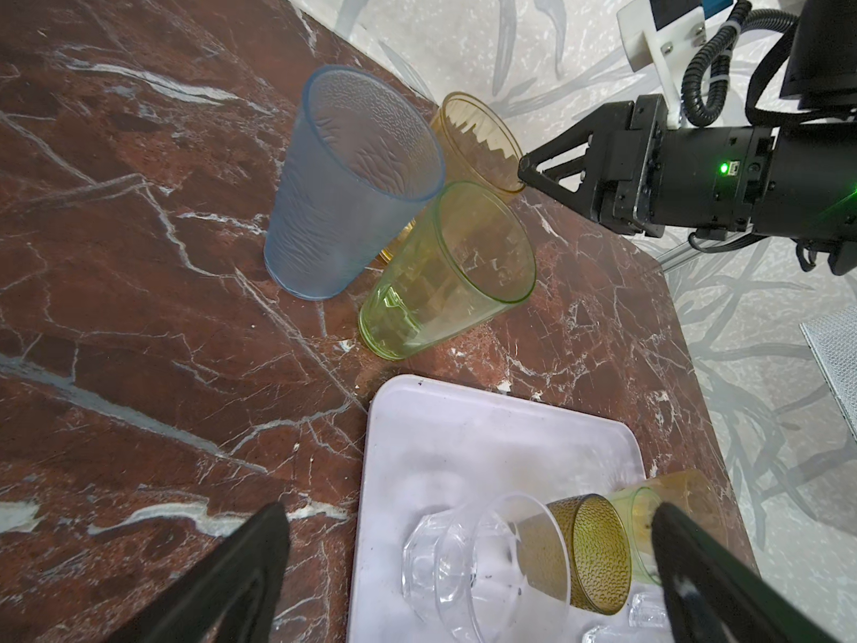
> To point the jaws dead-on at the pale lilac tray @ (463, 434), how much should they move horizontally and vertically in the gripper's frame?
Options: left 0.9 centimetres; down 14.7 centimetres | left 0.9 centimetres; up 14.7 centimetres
left 0.9 centimetres; down 14.7 centimetres
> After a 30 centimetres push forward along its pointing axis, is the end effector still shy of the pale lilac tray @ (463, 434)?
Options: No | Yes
No
